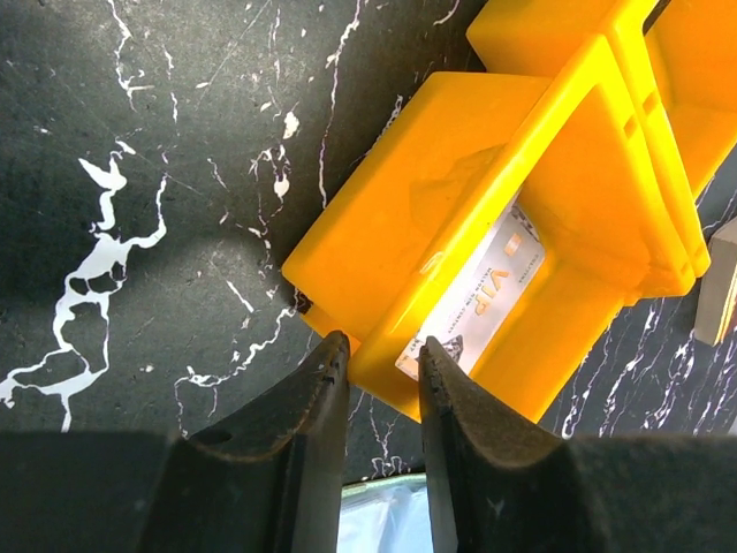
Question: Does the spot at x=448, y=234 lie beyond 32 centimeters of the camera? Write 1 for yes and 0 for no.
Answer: 0

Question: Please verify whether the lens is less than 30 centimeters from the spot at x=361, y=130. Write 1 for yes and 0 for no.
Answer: 1

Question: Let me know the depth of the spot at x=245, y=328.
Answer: 19.8 centimeters

